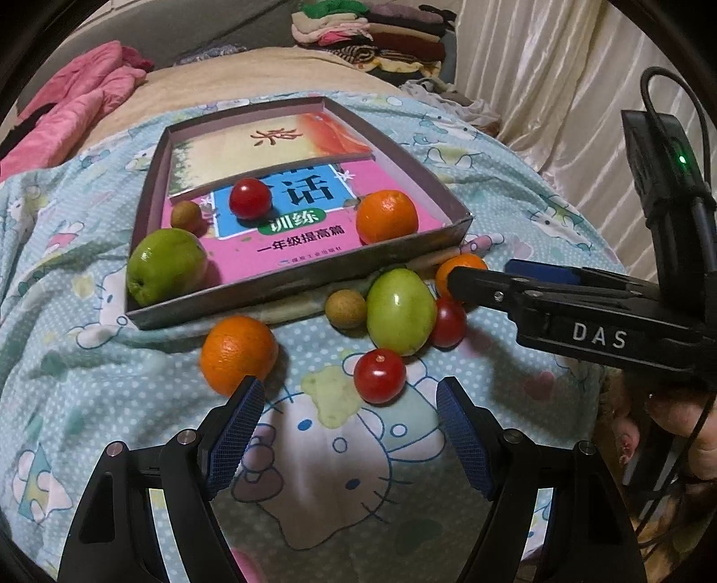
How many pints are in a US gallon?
There are eight pints in a US gallon.

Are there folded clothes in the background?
Yes, there is a stack of folded clothes at the back.

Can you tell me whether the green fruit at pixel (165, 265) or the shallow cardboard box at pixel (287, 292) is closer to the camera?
Between the green fruit at pixel (165, 265) and the shallow cardboard box at pixel (287, 292), the lens is nearest to the green fruit.

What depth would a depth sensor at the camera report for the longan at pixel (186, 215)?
In this image, the depth of the longan at pixel (186, 215) is roughly 6.4 in.

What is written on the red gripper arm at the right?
The arm at the right is black, not red, and it reads "DAS".

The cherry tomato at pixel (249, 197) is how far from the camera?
Looking through the camera, the cherry tomato at pixel (249, 197) is about 6.7 in away.

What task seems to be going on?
Placing fruit into a box

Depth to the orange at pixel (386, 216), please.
In this image, the depth of the orange at pixel (386, 216) is roughly 6.2 in.

